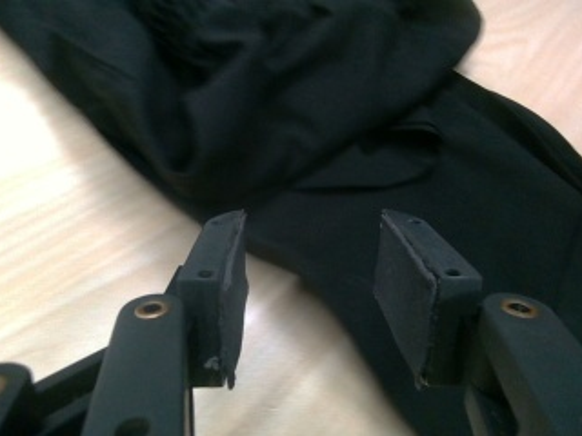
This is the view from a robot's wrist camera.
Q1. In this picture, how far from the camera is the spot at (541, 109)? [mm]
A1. 270 mm

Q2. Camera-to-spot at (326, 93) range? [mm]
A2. 201 mm

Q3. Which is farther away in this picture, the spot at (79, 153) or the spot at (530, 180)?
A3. The spot at (530, 180)

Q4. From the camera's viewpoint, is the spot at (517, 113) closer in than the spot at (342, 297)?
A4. No

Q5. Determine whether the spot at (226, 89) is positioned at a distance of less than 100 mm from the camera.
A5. No

